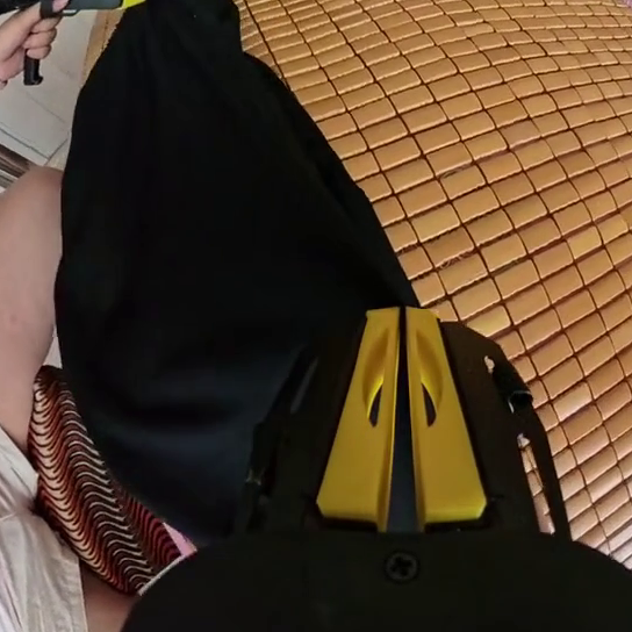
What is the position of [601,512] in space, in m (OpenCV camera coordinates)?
(0.288, 0.222, 0.219)

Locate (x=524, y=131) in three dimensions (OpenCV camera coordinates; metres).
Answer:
(0.216, -0.206, 0.271)

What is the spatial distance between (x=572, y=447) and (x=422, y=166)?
12.84 inches

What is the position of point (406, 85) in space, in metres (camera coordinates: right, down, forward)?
(0.086, -0.259, 0.302)

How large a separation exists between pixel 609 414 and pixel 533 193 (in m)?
0.249

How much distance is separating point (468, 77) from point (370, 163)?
0.552 ft

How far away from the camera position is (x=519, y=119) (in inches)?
10.80

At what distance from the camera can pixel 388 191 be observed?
0.298 metres

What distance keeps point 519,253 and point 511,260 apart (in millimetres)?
12

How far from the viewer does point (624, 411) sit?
8.90 inches

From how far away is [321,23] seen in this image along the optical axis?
1.110ft

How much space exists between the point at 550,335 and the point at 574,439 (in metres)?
0.113

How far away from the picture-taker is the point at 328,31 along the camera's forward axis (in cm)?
33.4

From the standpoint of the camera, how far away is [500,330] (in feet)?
0.878

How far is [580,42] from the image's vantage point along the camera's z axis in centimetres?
25.6

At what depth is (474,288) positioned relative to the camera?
0.900ft

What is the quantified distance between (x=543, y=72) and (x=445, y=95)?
148mm

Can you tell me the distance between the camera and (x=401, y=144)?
299 mm
